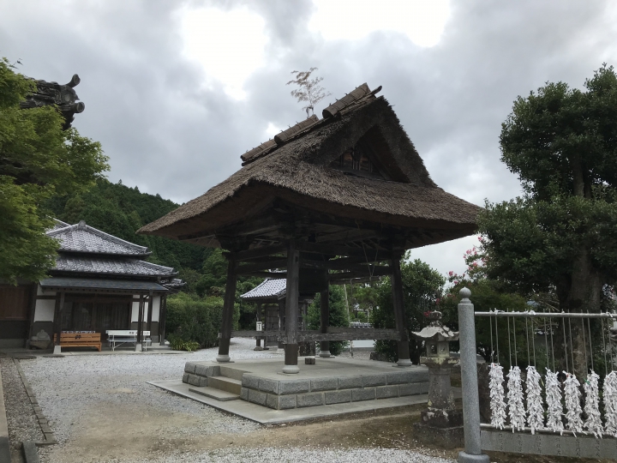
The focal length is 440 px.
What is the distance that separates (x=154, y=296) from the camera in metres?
21.3

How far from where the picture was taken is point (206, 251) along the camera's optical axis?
159 ft

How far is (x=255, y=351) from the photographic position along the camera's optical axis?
19812 mm

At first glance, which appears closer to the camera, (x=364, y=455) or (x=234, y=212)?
(x=364, y=455)

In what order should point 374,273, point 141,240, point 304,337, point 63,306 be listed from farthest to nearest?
point 141,240 > point 63,306 > point 374,273 > point 304,337

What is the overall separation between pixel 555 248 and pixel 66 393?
8548mm

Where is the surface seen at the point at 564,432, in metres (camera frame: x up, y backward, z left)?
(-1.91, -4.16, -2.44)

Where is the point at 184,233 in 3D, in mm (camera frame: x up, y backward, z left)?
(-45, -9281, 2627)

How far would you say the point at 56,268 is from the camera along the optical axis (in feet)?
57.7

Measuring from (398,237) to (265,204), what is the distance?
3.00 m

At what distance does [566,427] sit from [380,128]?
19.0ft

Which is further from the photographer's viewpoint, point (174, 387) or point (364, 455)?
point (174, 387)

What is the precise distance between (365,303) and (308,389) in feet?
71.7

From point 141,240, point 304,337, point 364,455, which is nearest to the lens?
point 364,455

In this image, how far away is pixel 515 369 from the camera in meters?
4.22

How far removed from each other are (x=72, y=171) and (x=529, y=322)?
897 centimetres

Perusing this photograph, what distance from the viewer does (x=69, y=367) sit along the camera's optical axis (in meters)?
12.7

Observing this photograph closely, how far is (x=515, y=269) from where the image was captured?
5.77m

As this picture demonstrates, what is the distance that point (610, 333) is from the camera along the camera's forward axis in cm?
487

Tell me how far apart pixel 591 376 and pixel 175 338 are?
1892cm

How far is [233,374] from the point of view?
316 inches

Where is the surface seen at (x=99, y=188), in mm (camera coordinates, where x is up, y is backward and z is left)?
(4802, -48531, 23152)

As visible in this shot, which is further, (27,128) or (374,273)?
(374,273)
